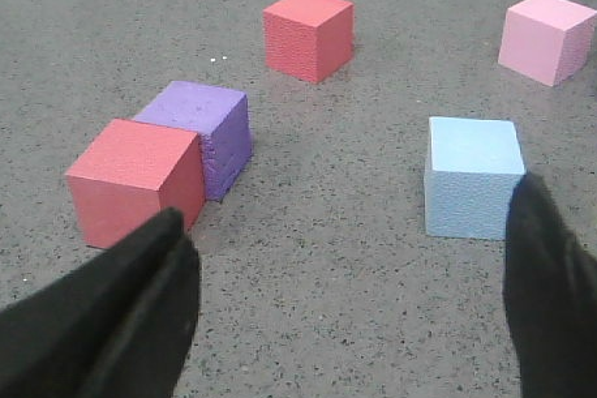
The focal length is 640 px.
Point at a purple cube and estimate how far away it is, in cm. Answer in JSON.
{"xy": [215, 111], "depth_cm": 45.5}
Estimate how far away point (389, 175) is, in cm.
49.3
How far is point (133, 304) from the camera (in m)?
0.09
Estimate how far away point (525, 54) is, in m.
0.61
